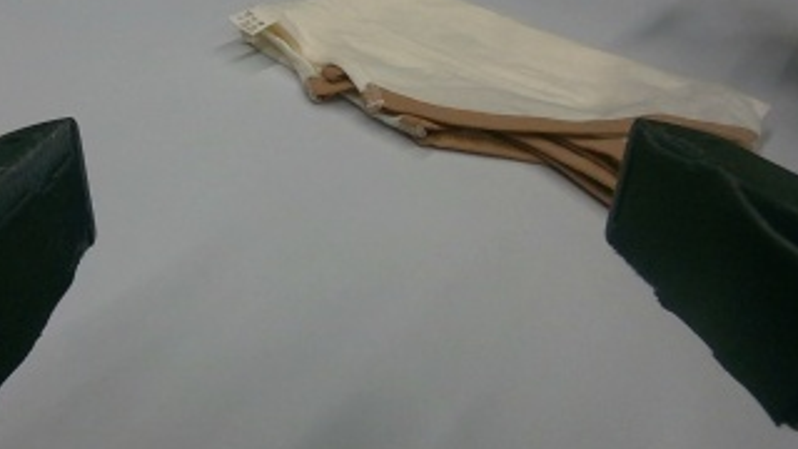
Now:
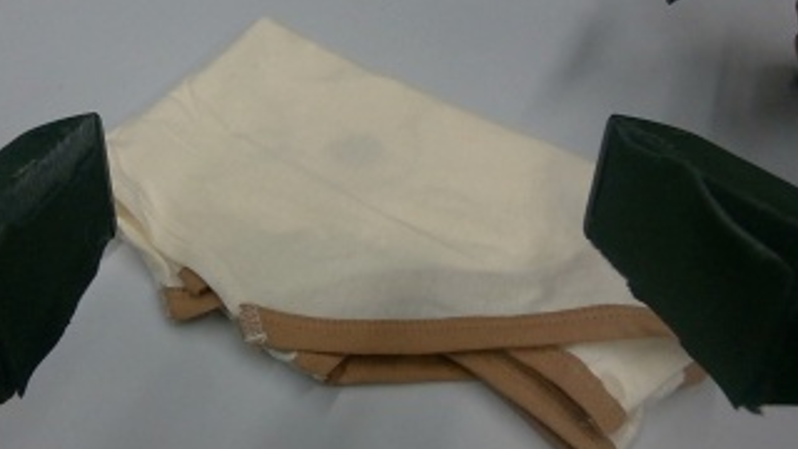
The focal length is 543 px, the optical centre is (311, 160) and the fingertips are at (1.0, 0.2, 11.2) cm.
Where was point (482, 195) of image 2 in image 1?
[559, 72]
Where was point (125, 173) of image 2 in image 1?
[288, 18]
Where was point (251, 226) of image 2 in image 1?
[376, 58]
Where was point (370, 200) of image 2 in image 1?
[469, 62]
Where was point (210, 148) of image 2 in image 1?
[348, 21]
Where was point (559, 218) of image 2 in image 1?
[623, 89]
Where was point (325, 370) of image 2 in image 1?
[424, 128]
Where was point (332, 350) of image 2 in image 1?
[431, 117]
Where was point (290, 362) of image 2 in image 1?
[397, 123]
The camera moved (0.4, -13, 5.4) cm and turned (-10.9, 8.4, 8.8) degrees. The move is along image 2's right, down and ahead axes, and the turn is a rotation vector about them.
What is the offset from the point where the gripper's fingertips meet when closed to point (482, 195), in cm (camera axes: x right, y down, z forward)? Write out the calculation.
Match in image 1: (559, 72)
Lens distortion: small
Corrected for the turn = (559, 72) rotated by (10.9, -8.4, -8.8) degrees = (455, -63)
Disparity in y = -63 - 195 = -258 px
Pixels from centre = -63 - 160 = -223 px
Depth = (focal length * move down - pixels from centre * move ahead) / disparity = (543 * (-13) - (-223) * 5.4) / (-258) = (-7059 - (-1204.2)) / (-258) = -5854.8 / (-258) = 22.7 cm
Right of the camera = (x - centre x) * depth / focal length = (482 - 311) * 22.7 / 543 = 7.1 cm
Down from the camera = (y - centre y) * depth / focal length = (195 - 160) * 22.7 / 543 = 1.5 cm
From the fingertips = (right, down, depth) - fingertips = (7.1, 1.5, 22.7) - (1.0, 0.2, 11.2) = (6.1, 1.3, 11.5) cm
Would closing now pinch that exact spot? no
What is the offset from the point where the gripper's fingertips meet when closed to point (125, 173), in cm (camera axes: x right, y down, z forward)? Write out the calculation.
Match in image 1: (288, 18)
Lens distortion: small
Corrected for the turn = (288, 18) rotated by (10.9, -8.4, -8.8) degrees = (170, -91)
Disparity in y = -91 - 173 = -264 px
Pixels from centre = -91 - 160 = -251 px
Depth = (focal length * move down - pixels from centre * move ahead) / disparity = (543 * (-13) - (-251) * 5.4) / (-264) = (-7059 - (-1355.4)) / (-264) = -5703.6 / (-264) = 21.6 cm
Right of the camera = (x - centre x) * depth / focal length = (125 - 311) * 21.6 / 543 = -7.4 cm
Down from the camera = (y - centre y) * depth / focal length = (173 - 160) * 21.6 / 543 = 0.5 cm
From the fingertips = (right, down, depth) - fingertips = (-7.4, 0.5, 21.6) - (1.0, 0.2, 11.2) = (-8.4, 0.3, 10.4) cm
Would closing now pinch that exact spot? no
